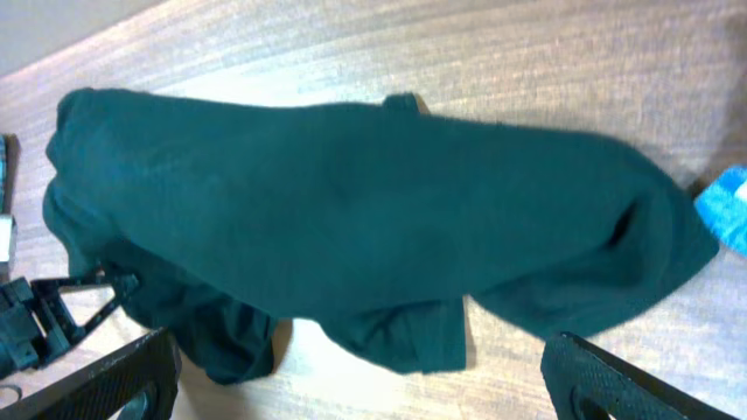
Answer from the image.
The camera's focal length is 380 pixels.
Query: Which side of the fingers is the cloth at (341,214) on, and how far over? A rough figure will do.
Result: 2 centimeters to the left
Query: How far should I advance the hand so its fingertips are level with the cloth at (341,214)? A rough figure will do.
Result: 17 centimeters
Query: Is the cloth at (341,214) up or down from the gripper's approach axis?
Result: down
